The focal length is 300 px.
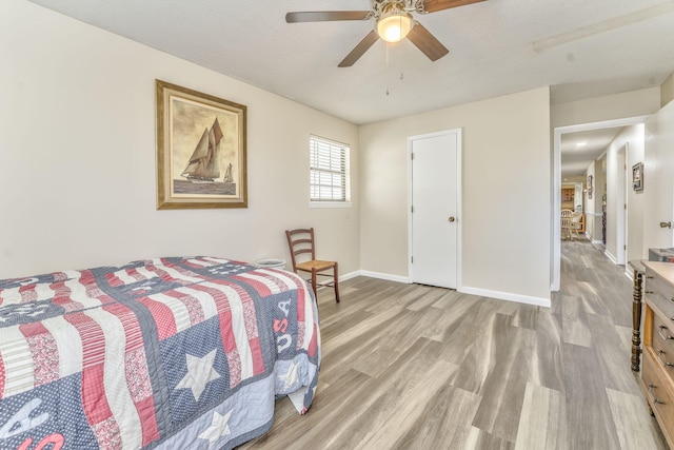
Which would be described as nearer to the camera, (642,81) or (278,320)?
(278,320)

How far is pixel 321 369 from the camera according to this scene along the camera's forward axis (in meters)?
2.04

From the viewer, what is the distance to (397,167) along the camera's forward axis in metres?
4.30

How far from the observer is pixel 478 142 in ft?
11.9

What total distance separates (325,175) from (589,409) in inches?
135

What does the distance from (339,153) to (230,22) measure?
2.53 metres

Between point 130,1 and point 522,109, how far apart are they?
366 cm

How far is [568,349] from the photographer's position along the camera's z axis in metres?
2.30

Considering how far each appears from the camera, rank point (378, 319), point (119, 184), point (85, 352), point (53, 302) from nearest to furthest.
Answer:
1. point (85, 352)
2. point (53, 302)
3. point (119, 184)
4. point (378, 319)

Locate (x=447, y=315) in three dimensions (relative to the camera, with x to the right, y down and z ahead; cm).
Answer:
(112, 92, 302)

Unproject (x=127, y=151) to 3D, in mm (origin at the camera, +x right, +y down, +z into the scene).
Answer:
(-1571, -554, 2227)

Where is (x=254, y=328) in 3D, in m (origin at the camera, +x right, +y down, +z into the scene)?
(-0.41, 0.51, 1.47)

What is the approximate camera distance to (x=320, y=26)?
2064mm

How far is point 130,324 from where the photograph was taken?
3.62ft

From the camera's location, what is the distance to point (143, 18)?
199 centimetres

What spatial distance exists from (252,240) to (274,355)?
173cm

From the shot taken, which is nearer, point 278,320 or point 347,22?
point 278,320

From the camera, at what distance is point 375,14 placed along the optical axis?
165cm

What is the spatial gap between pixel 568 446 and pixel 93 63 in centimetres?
357

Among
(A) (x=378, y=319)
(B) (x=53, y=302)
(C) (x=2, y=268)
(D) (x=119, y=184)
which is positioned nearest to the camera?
(B) (x=53, y=302)

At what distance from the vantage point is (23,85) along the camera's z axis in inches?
71.0

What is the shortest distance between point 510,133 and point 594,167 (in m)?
7.39
